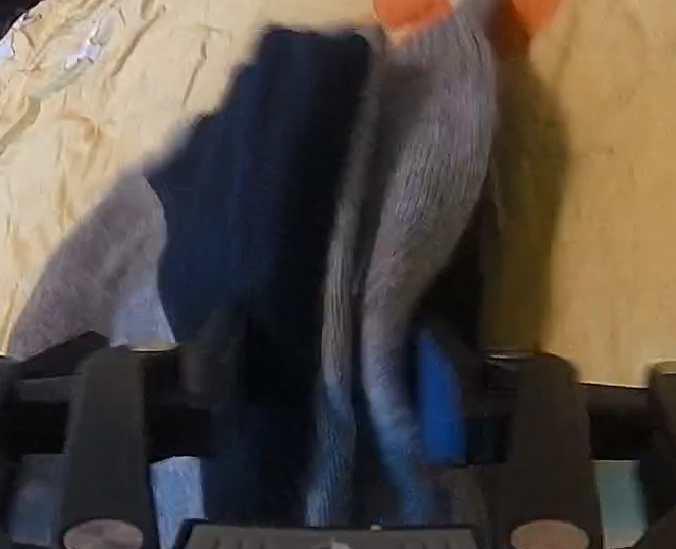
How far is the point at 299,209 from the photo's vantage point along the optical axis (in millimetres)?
155

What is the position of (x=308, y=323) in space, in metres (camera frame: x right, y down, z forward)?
(-0.005, 0.009, 0.140)

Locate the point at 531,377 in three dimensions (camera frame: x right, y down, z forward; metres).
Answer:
(0.023, 0.013, 0.091)

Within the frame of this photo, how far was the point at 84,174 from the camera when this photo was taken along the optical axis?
0.432 meters

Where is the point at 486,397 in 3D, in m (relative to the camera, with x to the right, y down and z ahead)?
(0.018, 0.015, 0.089)

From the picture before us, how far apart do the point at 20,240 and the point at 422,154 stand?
402mm

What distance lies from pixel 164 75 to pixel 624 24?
29.4 cm

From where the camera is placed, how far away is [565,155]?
169 millimetres

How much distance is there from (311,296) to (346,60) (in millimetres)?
51

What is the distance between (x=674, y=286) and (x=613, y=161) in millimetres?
35

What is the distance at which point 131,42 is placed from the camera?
468 mm

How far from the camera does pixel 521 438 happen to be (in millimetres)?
77

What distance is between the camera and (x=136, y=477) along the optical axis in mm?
69

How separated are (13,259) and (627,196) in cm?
43.5

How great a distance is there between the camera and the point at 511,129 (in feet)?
0.609

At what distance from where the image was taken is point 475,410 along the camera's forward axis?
87 millimetres

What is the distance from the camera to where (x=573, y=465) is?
0.234ft

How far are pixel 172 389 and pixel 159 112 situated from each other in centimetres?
32.8
